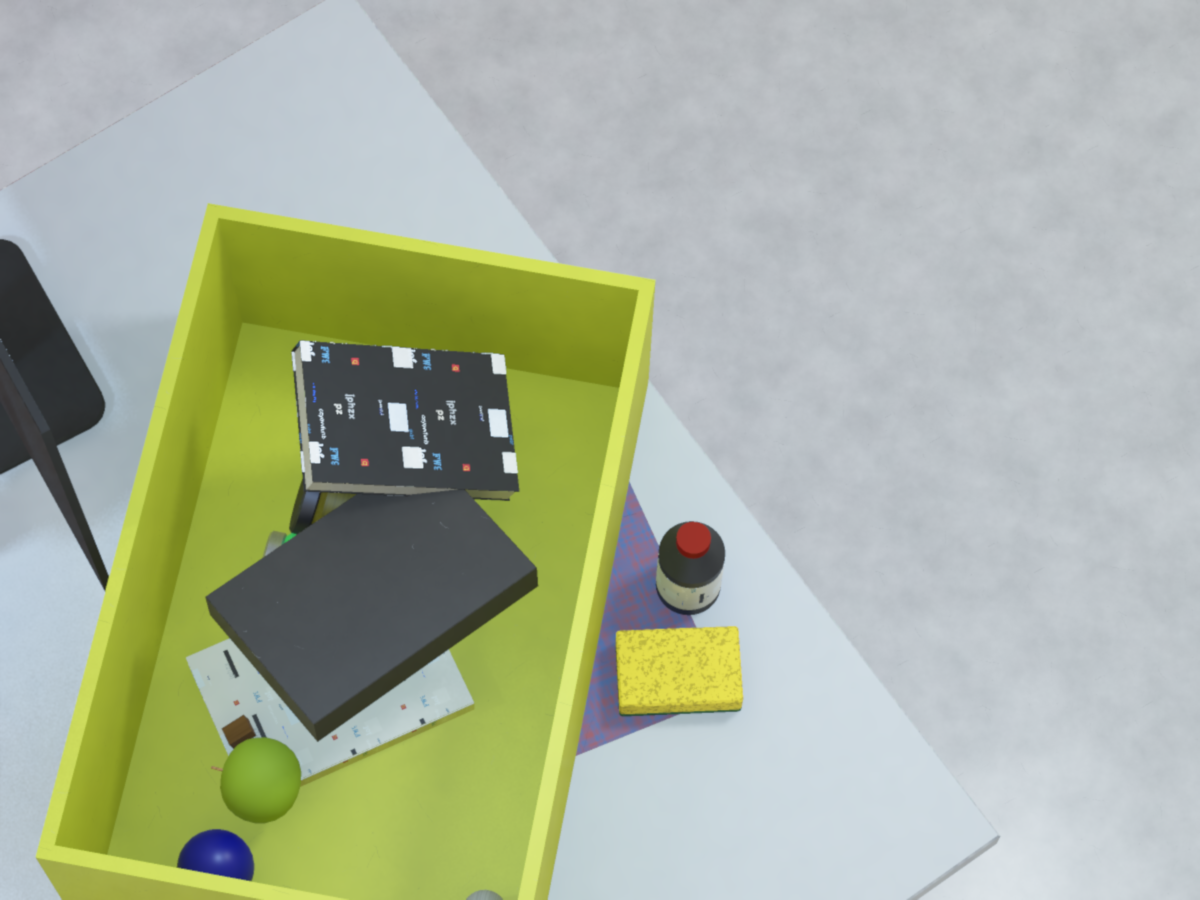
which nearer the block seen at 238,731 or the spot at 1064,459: the block seen at 238,731
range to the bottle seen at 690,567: 2.6 metres
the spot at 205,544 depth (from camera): 2.7 metres
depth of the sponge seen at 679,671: 2.7 metres
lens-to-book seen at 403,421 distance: 2.6 metres
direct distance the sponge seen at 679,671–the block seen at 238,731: 0.4 metres
